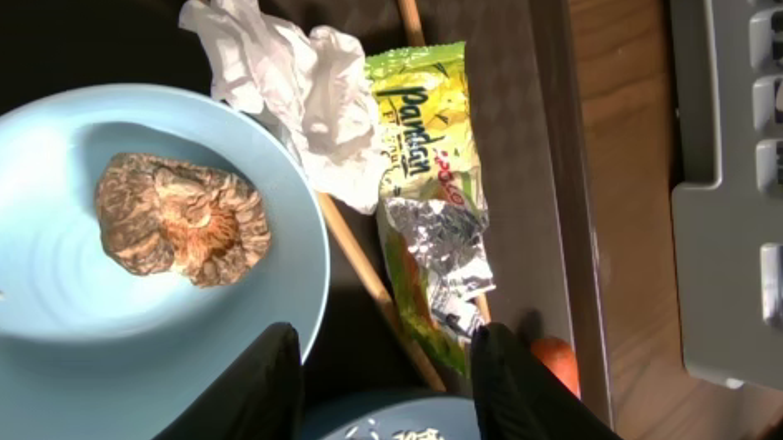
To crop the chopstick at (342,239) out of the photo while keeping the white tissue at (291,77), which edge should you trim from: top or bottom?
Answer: bottom
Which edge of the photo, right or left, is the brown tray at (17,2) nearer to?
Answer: left
